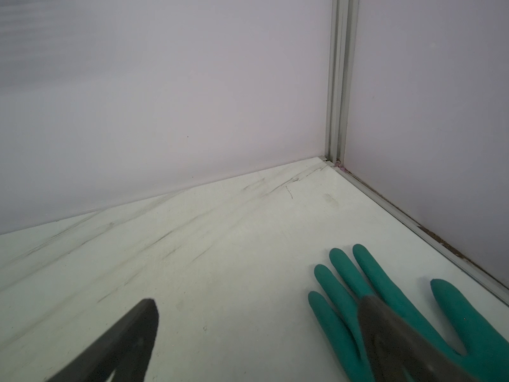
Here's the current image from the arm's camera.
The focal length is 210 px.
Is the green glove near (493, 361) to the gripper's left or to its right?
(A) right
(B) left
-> (A)
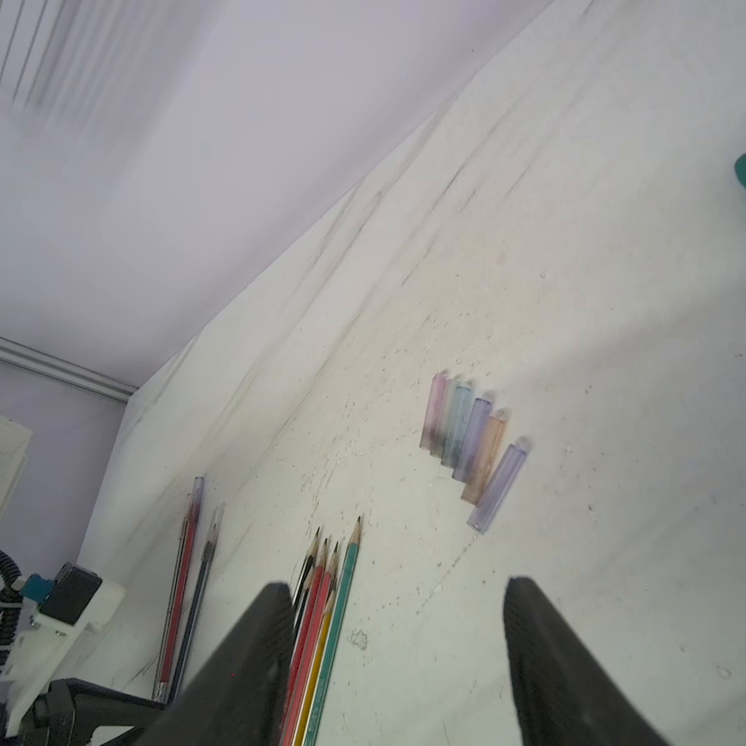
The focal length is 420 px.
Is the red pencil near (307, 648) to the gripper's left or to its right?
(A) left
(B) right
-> (A)
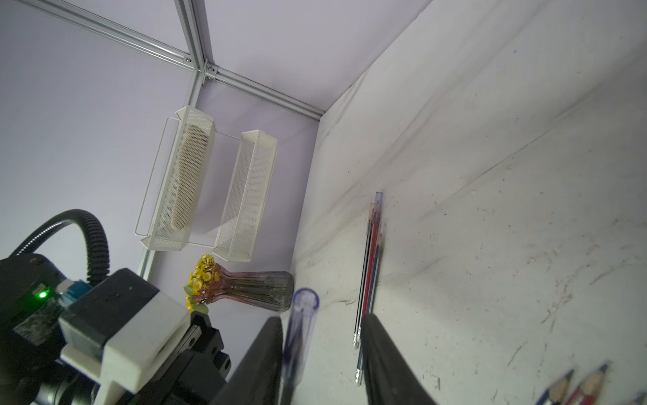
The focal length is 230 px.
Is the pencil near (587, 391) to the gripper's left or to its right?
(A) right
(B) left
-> (A)
